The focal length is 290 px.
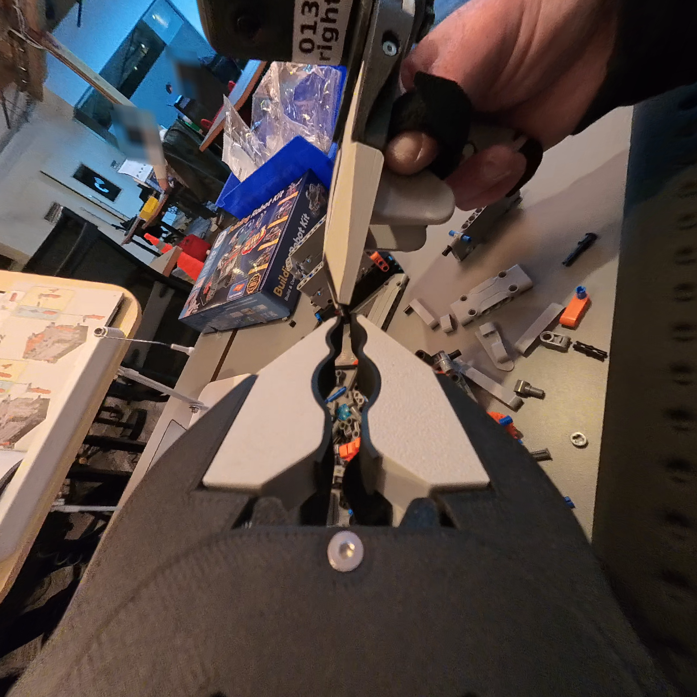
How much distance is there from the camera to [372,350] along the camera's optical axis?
0.11 m

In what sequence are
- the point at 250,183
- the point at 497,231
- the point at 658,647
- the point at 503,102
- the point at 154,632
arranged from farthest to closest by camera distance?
the point at 250,183 → the point at 497,231 → the point at 503,102 → the point at 658,647 → the point at 154,632

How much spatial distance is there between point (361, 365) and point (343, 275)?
4.7cm

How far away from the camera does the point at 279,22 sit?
0.15 metres

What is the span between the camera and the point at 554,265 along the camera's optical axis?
0.21 metres

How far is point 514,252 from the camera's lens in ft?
0.77

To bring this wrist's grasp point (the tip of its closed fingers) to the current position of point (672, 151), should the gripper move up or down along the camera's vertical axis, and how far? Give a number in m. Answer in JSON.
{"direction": "up", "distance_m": 0.102}

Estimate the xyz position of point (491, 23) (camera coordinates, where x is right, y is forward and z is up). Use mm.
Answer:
(61, 124, 138)

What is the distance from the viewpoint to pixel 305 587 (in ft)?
0.15

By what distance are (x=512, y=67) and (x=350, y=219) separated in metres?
0.10

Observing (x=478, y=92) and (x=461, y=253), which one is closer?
(x=478, y=92)

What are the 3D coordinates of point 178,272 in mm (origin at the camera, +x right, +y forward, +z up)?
(-2389, 4100, 1061)

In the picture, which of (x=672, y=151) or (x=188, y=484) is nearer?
(x=188, y=484)

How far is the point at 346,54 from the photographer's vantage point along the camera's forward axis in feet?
0.57

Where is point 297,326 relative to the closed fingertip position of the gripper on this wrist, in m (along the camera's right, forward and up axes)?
(-0.070, 0.248, 0.014)

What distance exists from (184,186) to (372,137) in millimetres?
4429

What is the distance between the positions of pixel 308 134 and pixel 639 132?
45.9 centimetres

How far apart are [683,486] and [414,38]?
0.25m

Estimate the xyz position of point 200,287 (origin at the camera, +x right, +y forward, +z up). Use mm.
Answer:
(-292, 576, 120)

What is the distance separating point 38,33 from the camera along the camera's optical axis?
13.834ft

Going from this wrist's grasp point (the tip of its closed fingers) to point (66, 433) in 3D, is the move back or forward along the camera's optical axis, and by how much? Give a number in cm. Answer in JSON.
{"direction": "forward", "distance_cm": 12.4}

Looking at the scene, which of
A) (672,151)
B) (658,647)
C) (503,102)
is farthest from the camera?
(672,151)

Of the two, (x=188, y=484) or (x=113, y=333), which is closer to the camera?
(x=188, y=484)

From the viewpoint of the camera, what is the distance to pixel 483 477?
65 mm

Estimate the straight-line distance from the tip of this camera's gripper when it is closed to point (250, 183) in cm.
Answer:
47.9

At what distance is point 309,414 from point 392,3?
15.9cm

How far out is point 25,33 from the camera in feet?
13.68
